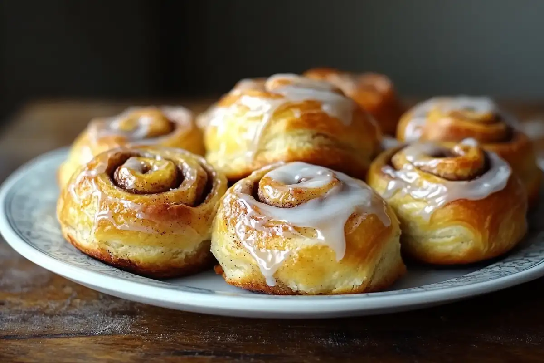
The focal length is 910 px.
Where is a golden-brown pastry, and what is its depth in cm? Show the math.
Location: (306, 233)
Edges: (215, 223), (399, 243)
Size in the image = sqrt((399 - 215)**2 + (243 - 223)**2) = 185 px
Actual size ~ 8.1 cm
Depth = focal length * actual size / size in the image = 910 * 8.1 / 185 = 39.8 cm
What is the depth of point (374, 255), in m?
0.397
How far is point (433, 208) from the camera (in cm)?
42.5
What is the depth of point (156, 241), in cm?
41.0
